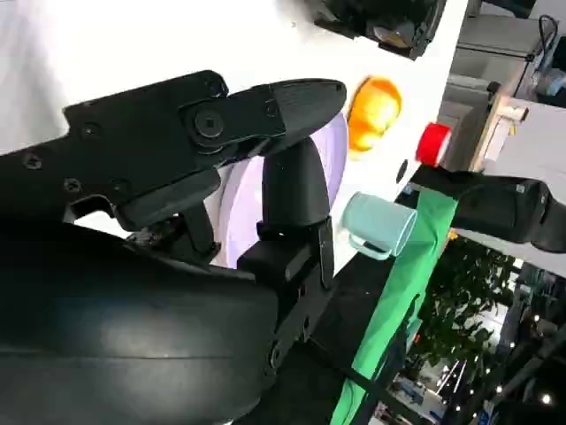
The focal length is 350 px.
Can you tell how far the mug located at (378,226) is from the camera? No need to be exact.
Estimated at 52 centimetres.
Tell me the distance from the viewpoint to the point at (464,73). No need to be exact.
Approximately 232 centimetres.
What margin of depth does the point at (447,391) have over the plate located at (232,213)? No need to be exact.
The point at (447,391) is farther by 398 centimetres.
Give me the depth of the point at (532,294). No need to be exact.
It's about 433 centimetres away.
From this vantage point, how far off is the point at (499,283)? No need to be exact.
Around 412 centimetres.
